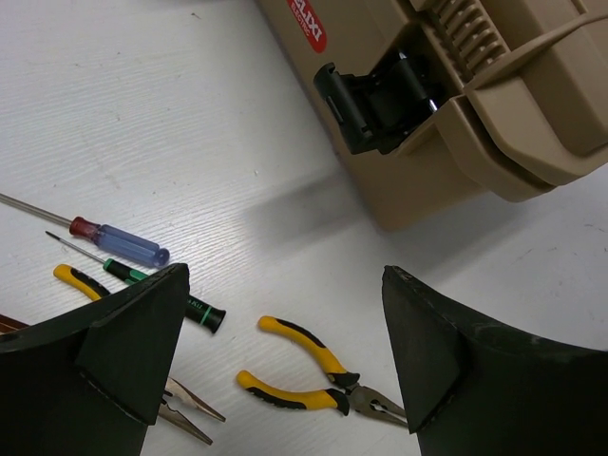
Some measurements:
Operator: To reach the black side latch, what x, y, z offset in centimetres should be added to the fingertip position? Axes are the camera's: x right, y down, z forward.
Robot: (5.5, -9.2, 7.7)
